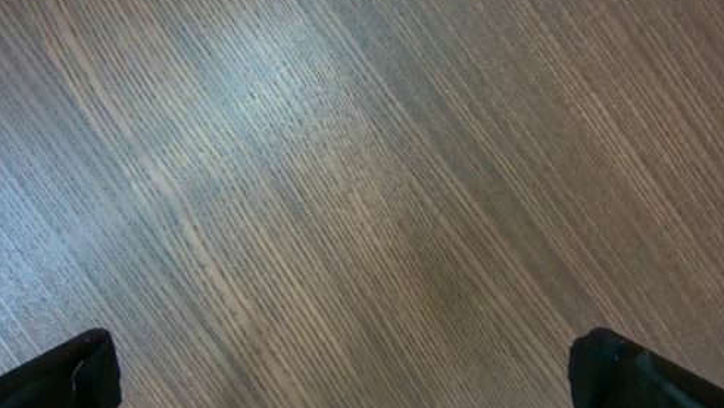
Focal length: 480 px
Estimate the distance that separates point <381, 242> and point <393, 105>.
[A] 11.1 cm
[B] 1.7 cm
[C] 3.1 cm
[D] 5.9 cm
[D]

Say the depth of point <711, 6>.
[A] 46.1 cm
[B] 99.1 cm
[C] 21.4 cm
[C]

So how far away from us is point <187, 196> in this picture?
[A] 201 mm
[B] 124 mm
[A]

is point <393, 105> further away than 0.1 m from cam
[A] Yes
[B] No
[A]

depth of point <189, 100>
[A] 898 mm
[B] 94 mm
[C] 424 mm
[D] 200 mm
[D]

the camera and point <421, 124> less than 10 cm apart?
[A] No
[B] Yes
[A]

